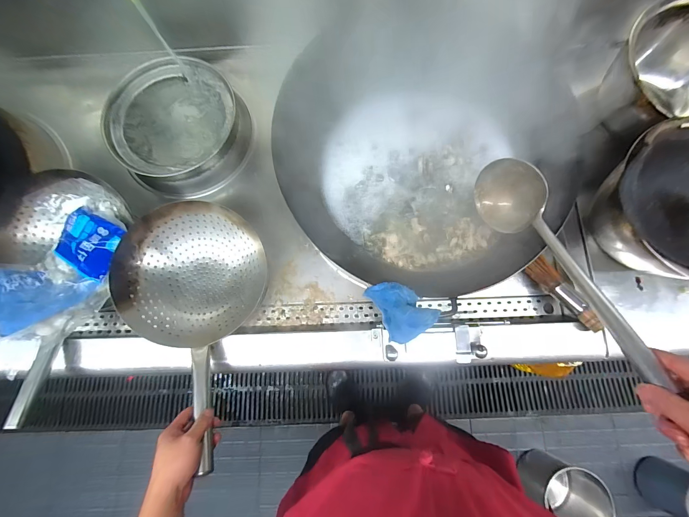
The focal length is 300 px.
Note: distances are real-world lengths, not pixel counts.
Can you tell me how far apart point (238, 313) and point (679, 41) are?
111.6 cm

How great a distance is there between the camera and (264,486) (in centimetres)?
129.4

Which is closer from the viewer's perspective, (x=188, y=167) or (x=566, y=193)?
(x=566, y=193)

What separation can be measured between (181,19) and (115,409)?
158.8cm

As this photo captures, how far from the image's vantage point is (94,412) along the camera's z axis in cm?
136.7

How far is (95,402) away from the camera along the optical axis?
135.4 centimetres

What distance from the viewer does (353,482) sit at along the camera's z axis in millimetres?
363

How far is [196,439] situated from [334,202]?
1.518 ft

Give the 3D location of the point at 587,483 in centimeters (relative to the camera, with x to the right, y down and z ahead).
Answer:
(96.3, 89.2, 119.7)

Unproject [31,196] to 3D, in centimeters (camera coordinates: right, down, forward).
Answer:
(-67.0, -13.4, 64.9)

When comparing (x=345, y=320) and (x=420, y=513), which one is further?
(x=345, y=320)

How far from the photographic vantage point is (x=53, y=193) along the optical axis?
0.660 metres

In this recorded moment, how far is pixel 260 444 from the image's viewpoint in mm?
1297

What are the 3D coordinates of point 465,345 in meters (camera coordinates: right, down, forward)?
(0.225, 0.162, 0.564)

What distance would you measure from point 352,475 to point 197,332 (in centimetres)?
42.1

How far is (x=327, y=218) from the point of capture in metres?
0.518

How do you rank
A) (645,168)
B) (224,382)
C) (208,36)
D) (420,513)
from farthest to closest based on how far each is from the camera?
(224,382)
(208,36)
(645,168)
(420,513)

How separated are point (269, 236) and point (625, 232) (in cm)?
70.7

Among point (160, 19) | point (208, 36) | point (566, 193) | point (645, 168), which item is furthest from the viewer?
point (208, 36)

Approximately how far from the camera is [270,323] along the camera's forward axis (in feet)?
2.236

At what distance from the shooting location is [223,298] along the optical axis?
0.682m

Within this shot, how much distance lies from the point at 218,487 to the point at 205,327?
3.411 feet

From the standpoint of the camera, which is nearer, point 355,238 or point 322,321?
point 355,238
